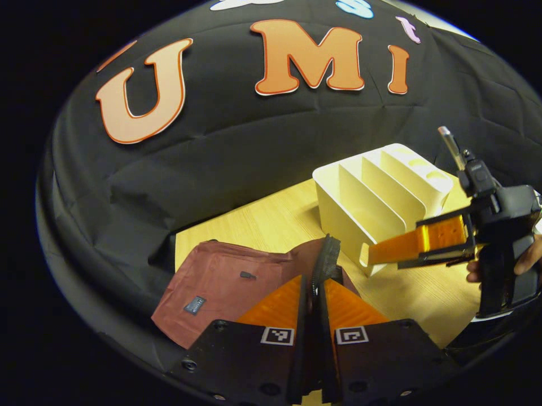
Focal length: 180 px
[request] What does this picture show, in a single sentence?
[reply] It shows a wide-angle view of grippers with orange fingers working over a wooden table that holds a maroon fabric item and a cream organizer.
[request] Please compare the wooden table near [278, 225] and pixel [180, 144] and say which is nearer to the camera.
[reply] I'd say pixel [180, 144].
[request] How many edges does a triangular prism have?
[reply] A triangular prism has nine edges.
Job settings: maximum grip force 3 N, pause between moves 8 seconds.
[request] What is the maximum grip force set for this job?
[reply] The maximum grip force is 3 N.
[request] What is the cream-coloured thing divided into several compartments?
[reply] A plastic organizer
[request] Is the spot near [226, 282] less than 60 centimetres away from where the picture was taken?
[reply] yes
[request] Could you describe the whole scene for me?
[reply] A light wooden table stands in front of a black cloth backdrop decorated with big orange letters and a few smaller pastel shapes. On the table are a reddish-brown fabric item and a cream compartment organizer. Orange gripper fingers reach in from the bottom, and another gripper with an orange finger is held by a hand on the right.
